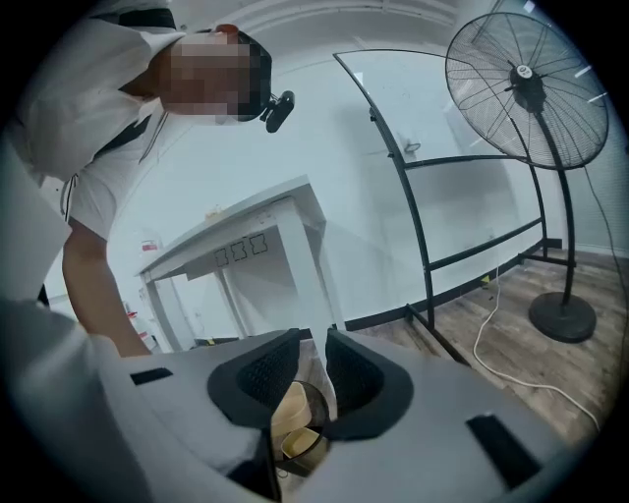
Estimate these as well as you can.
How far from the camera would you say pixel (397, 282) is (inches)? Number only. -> 33.6
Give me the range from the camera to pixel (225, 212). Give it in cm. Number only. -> 31.4
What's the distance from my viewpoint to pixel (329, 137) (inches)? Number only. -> 32.2
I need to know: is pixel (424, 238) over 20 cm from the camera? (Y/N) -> Y
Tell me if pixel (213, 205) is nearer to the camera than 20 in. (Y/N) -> N
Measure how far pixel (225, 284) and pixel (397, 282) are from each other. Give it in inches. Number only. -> 47.3
